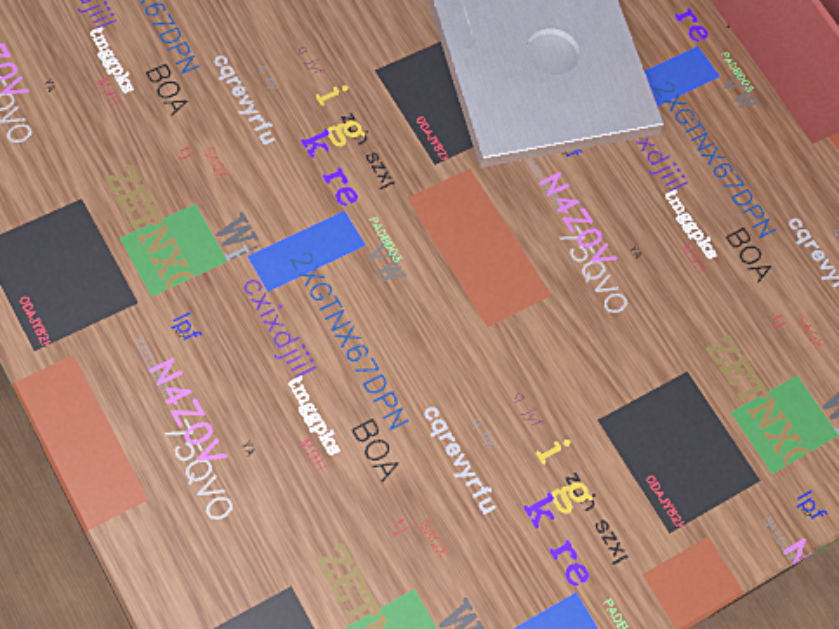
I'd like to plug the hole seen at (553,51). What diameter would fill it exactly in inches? 1.3
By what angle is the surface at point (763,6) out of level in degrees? 90
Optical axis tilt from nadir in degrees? 24
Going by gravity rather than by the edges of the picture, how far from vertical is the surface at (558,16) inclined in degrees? 90
